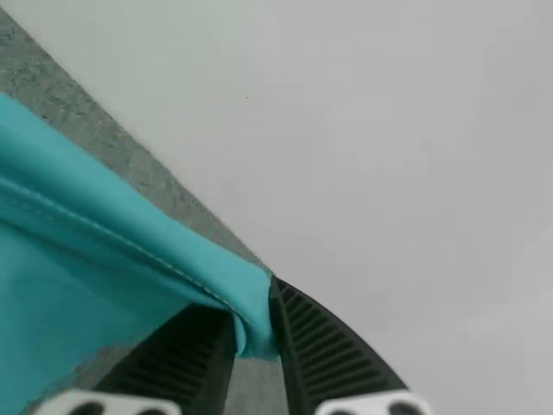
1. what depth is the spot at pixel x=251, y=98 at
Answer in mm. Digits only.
372
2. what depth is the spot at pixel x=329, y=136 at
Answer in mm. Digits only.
391
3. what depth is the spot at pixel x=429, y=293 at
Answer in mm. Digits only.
500
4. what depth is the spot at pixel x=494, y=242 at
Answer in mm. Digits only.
439
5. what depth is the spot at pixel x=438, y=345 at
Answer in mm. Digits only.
466
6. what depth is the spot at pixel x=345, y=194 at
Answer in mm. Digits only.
436
